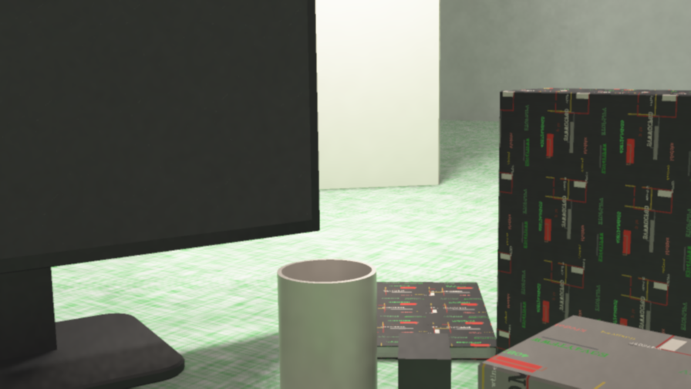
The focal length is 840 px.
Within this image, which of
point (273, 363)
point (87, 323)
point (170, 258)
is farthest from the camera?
point (170, 258)

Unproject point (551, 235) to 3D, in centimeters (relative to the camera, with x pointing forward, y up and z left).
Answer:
(61.9, -3.0, -15.1)

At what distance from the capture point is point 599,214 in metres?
0.588

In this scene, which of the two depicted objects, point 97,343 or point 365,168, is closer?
point 97,343

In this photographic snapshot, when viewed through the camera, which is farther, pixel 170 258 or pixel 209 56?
pixel 170 258

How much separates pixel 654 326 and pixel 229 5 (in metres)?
0.420

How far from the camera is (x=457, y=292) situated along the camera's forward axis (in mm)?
827

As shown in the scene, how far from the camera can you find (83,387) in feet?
1.994

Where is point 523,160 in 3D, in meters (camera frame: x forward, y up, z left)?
(0.629, 0.026, -0.133)

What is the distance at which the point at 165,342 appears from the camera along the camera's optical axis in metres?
0.699

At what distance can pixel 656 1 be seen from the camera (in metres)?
2.748

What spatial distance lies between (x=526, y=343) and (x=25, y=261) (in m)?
0.499

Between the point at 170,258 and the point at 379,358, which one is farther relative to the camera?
the point at 170,258

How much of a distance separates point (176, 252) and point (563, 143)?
60.5 centimetres

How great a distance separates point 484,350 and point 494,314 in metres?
0.123

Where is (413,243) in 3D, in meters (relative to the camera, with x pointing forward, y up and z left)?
(1.102, -0.064, -0.089)

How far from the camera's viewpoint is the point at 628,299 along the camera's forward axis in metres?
0.580

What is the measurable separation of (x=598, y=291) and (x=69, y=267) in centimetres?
64.8

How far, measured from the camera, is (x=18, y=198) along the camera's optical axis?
0.644 m

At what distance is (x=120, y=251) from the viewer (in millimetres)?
692

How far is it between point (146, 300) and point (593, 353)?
672 mm

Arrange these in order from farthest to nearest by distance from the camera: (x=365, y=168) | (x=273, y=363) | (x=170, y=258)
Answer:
(x=365, y=168) > (x=170, y=258) > (x=273, y=363)

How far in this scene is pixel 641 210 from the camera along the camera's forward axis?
0.566 m
